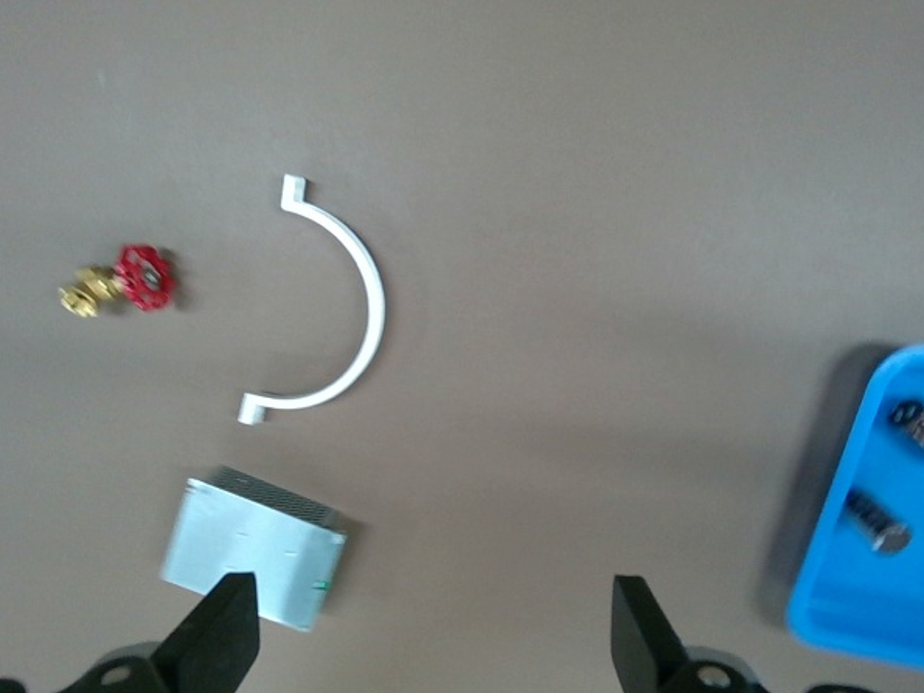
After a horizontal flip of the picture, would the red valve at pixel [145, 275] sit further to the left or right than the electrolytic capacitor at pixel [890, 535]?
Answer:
Right
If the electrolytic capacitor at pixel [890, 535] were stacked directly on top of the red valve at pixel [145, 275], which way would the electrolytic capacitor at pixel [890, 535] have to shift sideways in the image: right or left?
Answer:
Left
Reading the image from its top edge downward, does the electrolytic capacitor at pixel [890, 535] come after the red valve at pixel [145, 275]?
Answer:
Yes
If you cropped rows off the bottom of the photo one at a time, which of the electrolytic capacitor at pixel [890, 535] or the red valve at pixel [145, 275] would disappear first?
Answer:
The electrolytic capacitor
